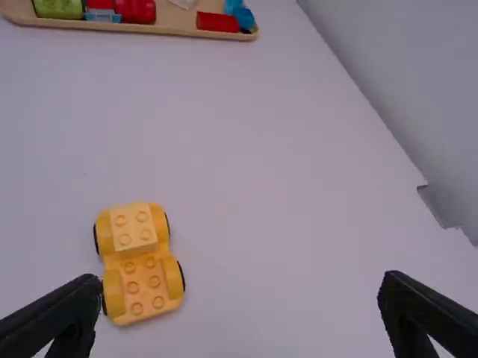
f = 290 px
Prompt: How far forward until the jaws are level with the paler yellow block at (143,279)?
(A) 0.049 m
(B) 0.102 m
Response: B

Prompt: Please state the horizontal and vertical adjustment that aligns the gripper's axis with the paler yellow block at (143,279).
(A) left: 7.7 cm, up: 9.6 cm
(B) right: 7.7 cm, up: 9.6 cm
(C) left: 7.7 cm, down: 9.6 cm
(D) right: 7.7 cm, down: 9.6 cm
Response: C

